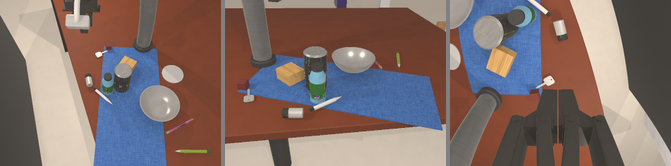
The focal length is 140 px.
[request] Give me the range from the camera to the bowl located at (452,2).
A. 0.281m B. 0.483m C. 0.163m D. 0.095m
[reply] A
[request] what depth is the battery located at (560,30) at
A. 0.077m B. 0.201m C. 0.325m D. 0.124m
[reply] C
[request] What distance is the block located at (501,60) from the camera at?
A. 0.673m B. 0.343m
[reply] B
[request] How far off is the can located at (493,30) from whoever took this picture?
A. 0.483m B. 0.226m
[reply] B
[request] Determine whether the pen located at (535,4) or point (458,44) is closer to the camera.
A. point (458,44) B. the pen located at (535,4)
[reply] B
